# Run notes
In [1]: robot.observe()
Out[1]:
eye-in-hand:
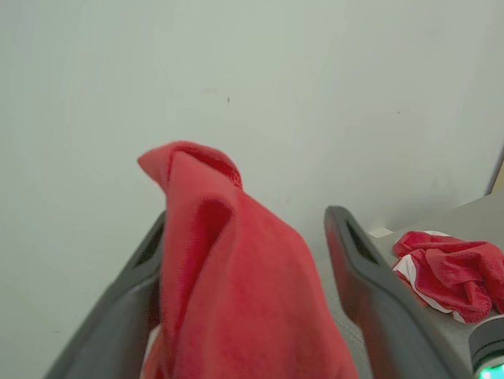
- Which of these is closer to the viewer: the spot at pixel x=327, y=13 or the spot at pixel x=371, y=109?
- The spot at pixel x=327, y=13 is closer to the camera.
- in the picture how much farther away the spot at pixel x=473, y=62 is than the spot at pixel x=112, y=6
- The spot at pixel x=473, y=62 sits 60.2 centimeters further back.
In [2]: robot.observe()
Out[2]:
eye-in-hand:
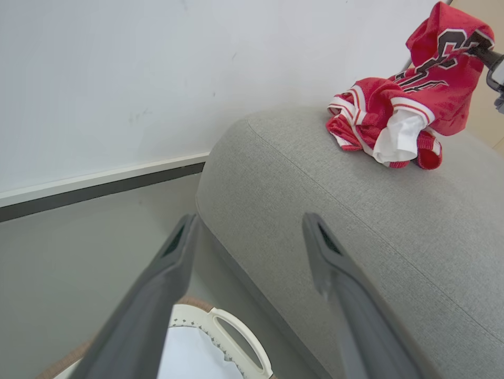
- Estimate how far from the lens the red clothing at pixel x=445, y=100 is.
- About 36.9 centimeters.
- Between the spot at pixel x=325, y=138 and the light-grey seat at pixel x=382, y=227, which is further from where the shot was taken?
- I think the spot at pixel x=325, y=138.
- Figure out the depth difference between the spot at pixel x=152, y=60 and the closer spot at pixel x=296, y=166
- Looks like 11.2 centimeters.
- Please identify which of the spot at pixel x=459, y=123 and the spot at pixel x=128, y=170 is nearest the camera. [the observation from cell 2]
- the spot at pixel x=459, y=123
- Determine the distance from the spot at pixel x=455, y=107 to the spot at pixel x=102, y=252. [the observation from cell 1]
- Just about 111.9 centimeters.
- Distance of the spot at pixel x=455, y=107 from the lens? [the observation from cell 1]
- About 113.0 centimeters.
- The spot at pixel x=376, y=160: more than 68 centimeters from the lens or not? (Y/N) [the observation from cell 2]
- N.
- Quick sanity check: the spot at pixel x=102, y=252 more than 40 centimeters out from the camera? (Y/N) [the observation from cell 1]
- Y.
